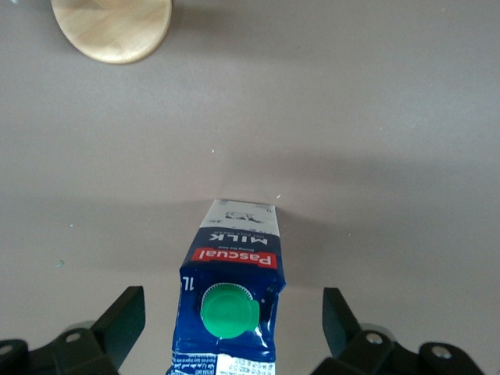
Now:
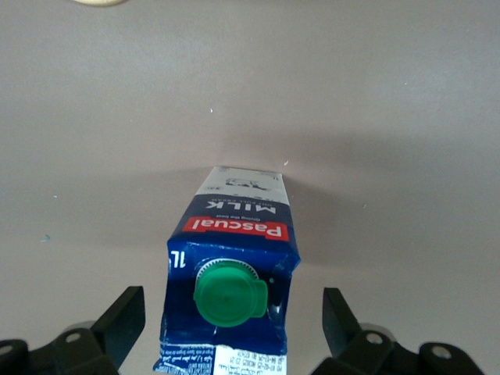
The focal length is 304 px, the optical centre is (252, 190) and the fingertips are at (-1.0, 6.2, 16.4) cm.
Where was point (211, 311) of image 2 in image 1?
[214, 326]
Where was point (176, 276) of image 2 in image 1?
[186, 298]
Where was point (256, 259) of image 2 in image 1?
[250, 283]
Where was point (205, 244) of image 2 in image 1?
[210, 271]
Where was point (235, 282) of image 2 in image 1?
[234, 302]
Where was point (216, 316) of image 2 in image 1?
[218, 330]
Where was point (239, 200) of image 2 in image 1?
[237, 232]
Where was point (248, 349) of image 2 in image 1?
[243, 357]
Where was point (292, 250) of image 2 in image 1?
[279, 276]
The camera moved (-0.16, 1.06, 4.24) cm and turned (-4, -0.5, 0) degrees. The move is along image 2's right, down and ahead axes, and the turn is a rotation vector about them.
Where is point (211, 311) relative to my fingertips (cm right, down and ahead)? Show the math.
In image 1: (214, 326)
Lens distortion: small, but the parallax is too slight for a reliable depth
Depth by eye ~ 14.7 cm
Right of the camera = (x - centre x) * depth / focal length = (211 - 252) * 14.7 / 304 = -2.0 cm
Down from the camera = (y - centre y) * depth / focal length = (311 - 190) * 14.7 / 304 = 5.9 cm
From the fingertips = (right, down, depth) - fingertips = (-2.0, 5.9, 14.7) - (-1.0, 6.2, 16.4) = (-1.0, -0.3, -1.7) cm
If I closed now, would that point be between the fingertips? yes
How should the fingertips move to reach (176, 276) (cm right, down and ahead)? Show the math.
In image 1: (186, 298)
Lens distortion: small
Without the rotation = (186, 298) rotated by (4, 0.5, 0) degrees = (190, 274)
Parallax in x = 190 - 176 = 14 px
Pixels from centre = 190 - 252 = -62 px
Depth = (focal length * move right - pixels from centre * move ahead) / parallax = (304 * (-0.16) - (-62) * 4.24) / 14 = (-48.64 - (-262.88)) / 14 = 214.24 / 14 = 15.3 cm
Right of the camera = (x - centre x) * depth / focal length = (176 - 252) * 15.3 / 304 = -3.8 cm
Down from the camera = (y - centre y) * depth / focal length = (276 - 190) * 15.3 / 304 = 4.3 cm
From the fingertips = (right, down, depth) - fingertips = (-3.8, 4.3, 15.3) - (-1.0, 6.2, 16.4) = (-2.8, -1.9, -1.1) cm
If I closed now, would that point be between the fingertips? no
